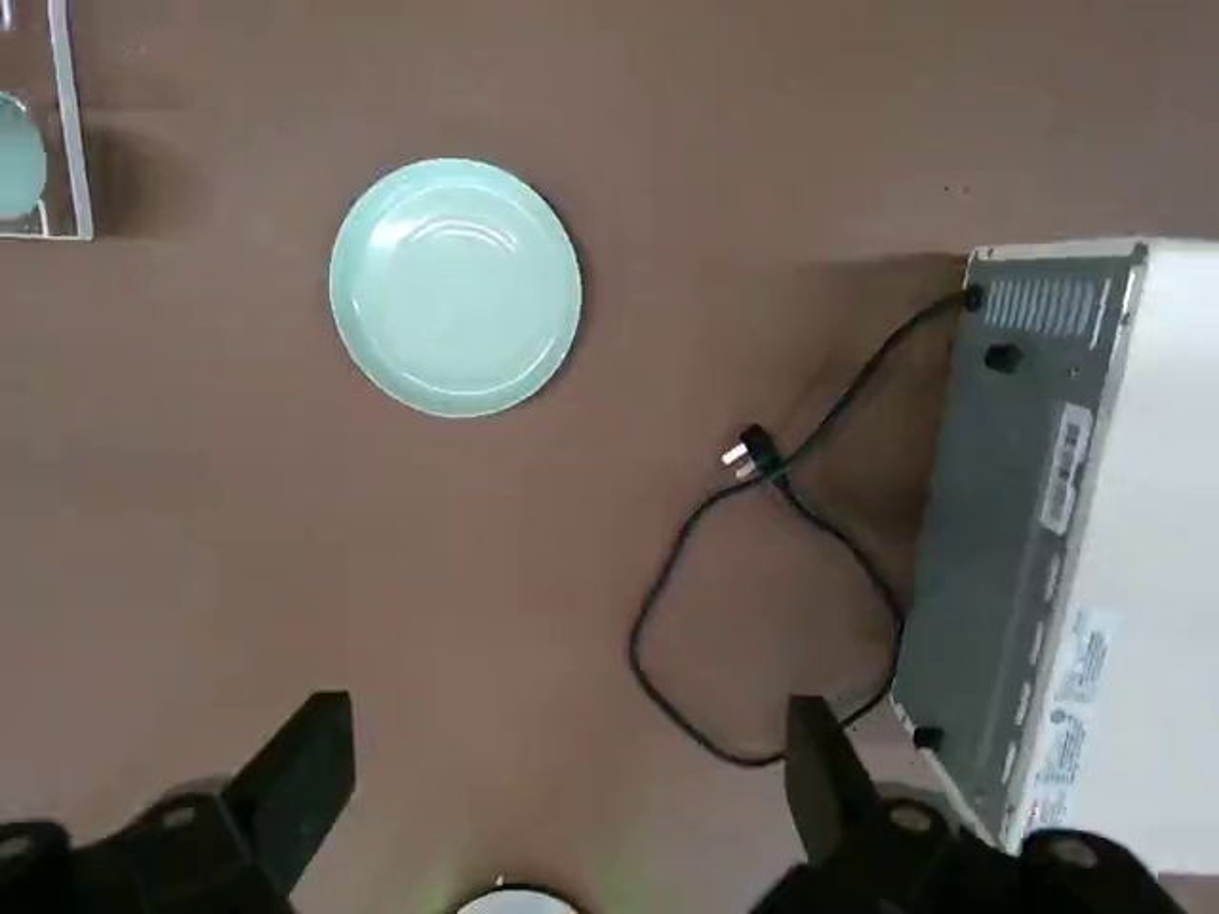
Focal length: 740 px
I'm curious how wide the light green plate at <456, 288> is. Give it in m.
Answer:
0.185 m
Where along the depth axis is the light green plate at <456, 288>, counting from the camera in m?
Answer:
0.550 m
